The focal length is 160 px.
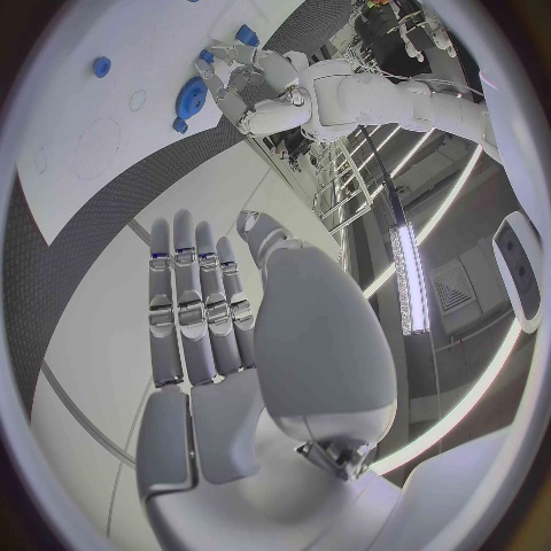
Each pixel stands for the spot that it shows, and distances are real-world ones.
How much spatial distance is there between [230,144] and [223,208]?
0.453 metres

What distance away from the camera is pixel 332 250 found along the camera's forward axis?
4.060 feet

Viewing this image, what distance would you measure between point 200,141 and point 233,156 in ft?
2.390

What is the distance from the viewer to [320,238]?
119.1 cm

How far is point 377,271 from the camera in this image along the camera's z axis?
177.9cm

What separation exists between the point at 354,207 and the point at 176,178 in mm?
2709

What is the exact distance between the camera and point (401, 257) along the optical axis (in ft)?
1.596

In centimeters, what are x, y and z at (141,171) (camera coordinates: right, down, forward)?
(-21.4, -13.8, 18.3)

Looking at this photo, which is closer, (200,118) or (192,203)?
(200,118)

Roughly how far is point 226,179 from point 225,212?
183 mm

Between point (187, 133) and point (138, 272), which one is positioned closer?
point (187, 133)

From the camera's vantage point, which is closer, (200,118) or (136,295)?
(200,118)

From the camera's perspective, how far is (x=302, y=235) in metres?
1.118

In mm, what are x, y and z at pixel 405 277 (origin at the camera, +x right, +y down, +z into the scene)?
(523, 8, 460)

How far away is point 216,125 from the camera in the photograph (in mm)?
302

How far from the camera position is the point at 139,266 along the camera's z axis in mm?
663

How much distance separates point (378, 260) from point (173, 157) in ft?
7.538

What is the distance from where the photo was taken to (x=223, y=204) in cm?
91.6

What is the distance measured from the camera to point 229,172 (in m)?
0.913

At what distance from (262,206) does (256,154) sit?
0.327 meters

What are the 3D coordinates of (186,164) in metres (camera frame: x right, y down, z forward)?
(-0.213, -0.225, 0.323)
